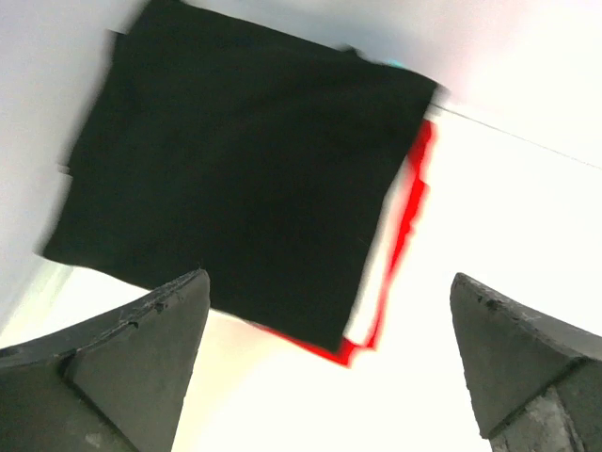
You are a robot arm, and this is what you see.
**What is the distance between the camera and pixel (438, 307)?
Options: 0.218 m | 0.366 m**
0.366 m

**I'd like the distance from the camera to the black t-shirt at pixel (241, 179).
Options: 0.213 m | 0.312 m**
0.312 m

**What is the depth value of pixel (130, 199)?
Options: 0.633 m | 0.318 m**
0.318 m

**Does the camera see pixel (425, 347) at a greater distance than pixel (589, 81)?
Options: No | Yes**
Yes

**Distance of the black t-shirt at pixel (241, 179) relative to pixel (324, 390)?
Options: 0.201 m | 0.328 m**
0.201 m

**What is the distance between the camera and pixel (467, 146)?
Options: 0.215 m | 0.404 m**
0.404 m

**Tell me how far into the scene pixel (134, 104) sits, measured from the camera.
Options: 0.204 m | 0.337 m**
0.337 m

